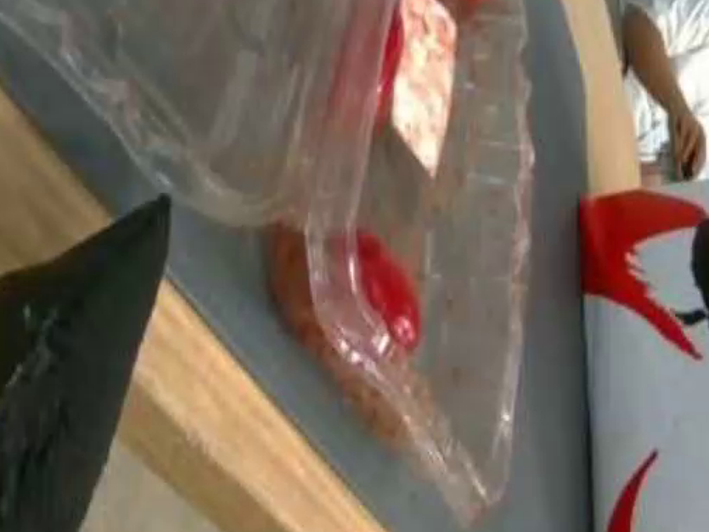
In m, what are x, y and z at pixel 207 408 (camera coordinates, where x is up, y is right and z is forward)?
(-0.022, -0.031, 0.144)

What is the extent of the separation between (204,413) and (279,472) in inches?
1.05

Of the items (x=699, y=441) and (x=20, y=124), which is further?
(x=699, y=441)

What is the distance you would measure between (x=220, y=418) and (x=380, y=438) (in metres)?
0.069

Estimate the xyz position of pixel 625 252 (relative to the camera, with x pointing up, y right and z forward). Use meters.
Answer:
(0.007, 0.180, 0.446)

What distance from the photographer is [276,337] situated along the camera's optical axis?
16.6 cm

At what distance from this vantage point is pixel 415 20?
229mm

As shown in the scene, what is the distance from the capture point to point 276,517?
0.163 metres

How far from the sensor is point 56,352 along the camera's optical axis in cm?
8.9

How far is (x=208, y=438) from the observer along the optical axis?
145mm

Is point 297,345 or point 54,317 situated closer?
point 54,317

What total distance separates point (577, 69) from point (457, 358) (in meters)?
0.416

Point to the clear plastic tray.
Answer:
(321, 85)

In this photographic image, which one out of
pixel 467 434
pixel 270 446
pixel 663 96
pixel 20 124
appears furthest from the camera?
pixel 663 96

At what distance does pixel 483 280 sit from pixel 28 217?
141mm

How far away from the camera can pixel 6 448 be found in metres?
0.079

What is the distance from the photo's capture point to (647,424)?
1.269 feet

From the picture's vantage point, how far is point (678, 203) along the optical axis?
1.461 feet
